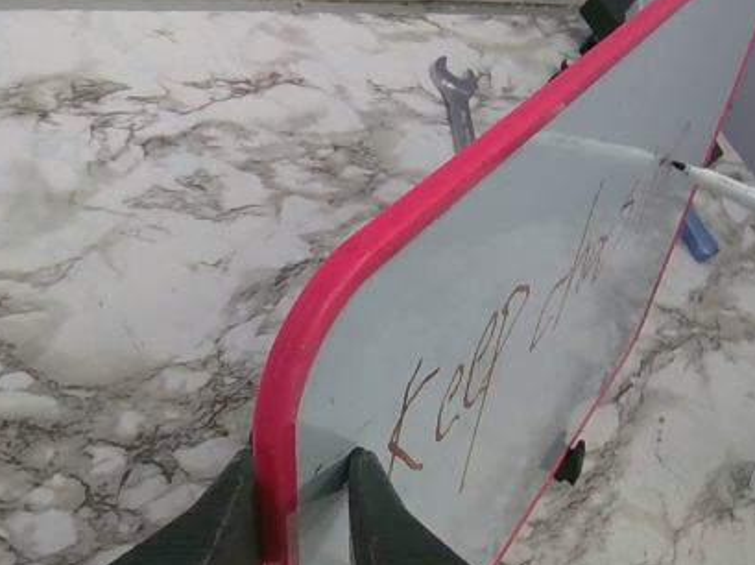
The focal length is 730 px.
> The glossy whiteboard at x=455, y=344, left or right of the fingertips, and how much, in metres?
right 0.034
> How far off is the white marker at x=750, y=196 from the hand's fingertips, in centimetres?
28.0
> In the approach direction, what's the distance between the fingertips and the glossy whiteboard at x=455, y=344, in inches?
1.4
